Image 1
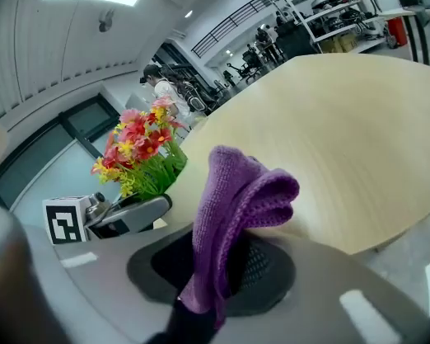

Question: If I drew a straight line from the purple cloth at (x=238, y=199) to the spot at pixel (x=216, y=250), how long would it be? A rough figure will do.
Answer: Approx. 41 millimetres

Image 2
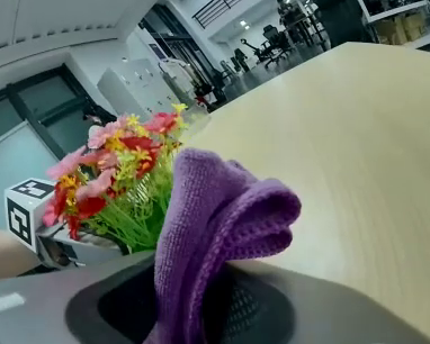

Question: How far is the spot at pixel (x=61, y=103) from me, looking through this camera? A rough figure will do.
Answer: Approx. 1824 millimetres

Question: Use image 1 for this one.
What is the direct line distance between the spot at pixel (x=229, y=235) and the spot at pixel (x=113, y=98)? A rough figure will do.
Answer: Approx. 3071 millimetres

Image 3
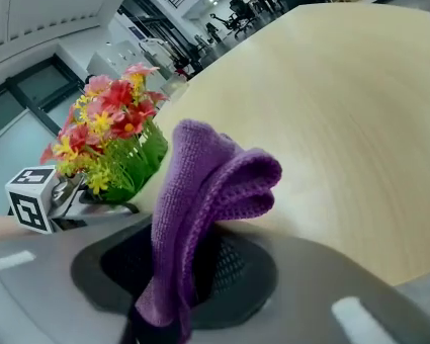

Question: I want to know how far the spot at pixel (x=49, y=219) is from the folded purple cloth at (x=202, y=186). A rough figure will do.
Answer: Approx. 201 millimetres

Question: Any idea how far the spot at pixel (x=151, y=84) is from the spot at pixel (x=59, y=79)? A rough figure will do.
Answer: Approx. 1707 millimetres

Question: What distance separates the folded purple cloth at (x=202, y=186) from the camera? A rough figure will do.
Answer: Approx. 87 millimetres

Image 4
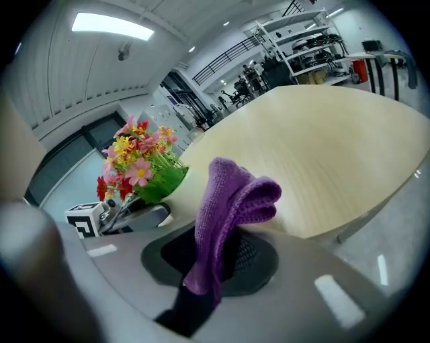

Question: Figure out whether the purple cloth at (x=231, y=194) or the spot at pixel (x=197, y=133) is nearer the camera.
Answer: The purple cloth at (x=231, y=194)

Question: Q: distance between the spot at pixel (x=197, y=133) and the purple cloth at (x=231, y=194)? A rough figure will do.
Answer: Approx. 844 millimetres

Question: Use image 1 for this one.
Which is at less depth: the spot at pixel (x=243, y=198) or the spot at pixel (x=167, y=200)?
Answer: The spot at pixel (x=243, y=198)

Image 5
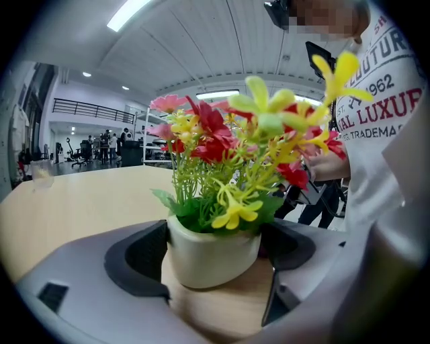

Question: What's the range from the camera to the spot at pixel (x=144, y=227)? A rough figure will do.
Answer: Approx. 79 millimetres

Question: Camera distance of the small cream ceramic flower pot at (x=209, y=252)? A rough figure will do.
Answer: Approx. 78 millimetres

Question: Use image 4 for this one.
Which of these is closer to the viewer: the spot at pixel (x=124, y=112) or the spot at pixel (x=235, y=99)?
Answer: The spot at pixel (x=124, y=112)

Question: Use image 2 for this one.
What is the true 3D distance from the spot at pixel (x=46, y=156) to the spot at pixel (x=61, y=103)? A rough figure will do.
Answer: Approx. 926 millimetres

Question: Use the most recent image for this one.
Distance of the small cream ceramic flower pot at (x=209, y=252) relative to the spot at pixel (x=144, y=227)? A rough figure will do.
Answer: Approx. 66 millimetres

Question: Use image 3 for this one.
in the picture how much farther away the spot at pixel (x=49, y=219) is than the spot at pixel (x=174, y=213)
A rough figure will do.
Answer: Approx. 40 millimetres

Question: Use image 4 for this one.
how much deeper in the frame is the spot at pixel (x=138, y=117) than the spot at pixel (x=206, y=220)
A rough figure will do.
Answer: Approx. 1985 millimetres

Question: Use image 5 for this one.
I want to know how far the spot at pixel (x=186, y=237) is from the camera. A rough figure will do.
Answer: Approx. 80 millimetres

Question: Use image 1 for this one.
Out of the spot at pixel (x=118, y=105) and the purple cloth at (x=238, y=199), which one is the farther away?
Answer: The spot at pixel (x=118, y=105)

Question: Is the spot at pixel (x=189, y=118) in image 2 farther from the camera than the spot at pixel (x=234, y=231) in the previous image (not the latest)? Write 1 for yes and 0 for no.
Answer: 1

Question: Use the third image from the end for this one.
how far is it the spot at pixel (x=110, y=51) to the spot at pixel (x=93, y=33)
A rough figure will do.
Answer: Approx. 1095 millimetres

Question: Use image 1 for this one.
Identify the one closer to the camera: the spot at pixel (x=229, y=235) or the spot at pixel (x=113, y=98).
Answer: The spot at pixel (x=229, y=235)

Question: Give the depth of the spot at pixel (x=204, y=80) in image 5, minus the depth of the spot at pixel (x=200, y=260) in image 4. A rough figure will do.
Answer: 1991 millimetres

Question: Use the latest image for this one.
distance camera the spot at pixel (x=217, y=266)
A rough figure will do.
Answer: Approx. 79 millimetres

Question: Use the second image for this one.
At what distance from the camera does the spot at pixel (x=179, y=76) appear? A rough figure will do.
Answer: Approx. 3172 millimetres

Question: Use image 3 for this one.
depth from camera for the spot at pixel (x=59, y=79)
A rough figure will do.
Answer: Approx. 1403 millimetres

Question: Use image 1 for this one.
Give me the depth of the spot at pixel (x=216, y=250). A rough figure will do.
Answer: Approx. 85 millimetres

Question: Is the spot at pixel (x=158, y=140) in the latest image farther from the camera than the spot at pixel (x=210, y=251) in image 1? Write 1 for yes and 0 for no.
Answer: 1

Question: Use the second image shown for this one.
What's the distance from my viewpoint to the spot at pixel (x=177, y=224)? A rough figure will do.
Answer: Approx. 77 millimetres

